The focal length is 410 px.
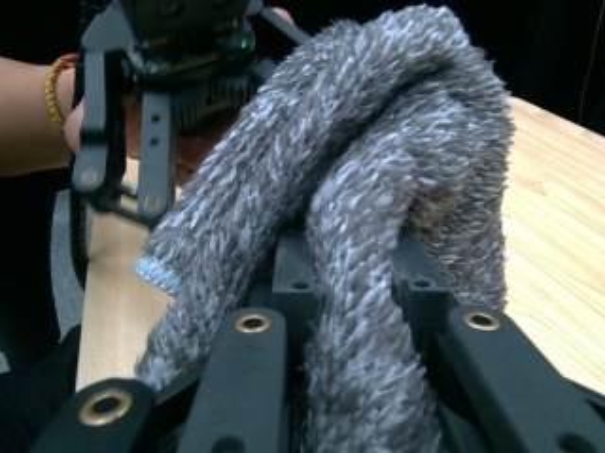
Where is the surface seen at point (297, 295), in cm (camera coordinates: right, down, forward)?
(-0.1, 1.2, 7.2)

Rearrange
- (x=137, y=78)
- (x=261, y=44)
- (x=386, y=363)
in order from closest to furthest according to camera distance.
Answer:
(x=386, y=363) → (x=137, y=78) → (x=261, y=44)

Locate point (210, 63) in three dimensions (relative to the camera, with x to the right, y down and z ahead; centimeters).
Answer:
(-3.5, -6.2, 15.6)

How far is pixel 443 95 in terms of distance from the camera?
0.085 m

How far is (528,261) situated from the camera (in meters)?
0.322

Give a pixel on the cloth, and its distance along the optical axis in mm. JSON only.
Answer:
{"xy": [382, 142], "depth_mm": 83}

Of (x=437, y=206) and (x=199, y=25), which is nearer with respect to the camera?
(x=437, y=206)

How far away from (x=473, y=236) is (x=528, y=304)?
22.6 centimetres

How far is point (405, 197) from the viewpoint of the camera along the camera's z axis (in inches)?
3.17

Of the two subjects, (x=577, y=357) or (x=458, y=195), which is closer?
(x=458, y=195)

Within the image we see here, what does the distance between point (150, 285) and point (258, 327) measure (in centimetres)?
25.4

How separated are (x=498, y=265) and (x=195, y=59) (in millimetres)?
126

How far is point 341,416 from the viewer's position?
2.55 inches

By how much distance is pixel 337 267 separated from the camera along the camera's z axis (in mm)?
74

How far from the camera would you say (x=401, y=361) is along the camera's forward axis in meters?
0.068

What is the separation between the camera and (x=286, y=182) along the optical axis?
8.4 centimetres

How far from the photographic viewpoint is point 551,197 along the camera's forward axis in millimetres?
397

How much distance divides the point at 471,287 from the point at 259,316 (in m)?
0.065
